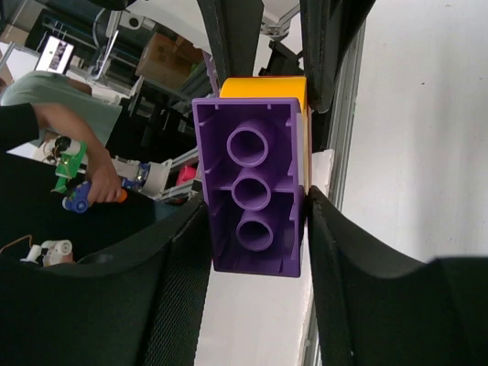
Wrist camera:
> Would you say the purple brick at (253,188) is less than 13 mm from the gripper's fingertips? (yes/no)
no
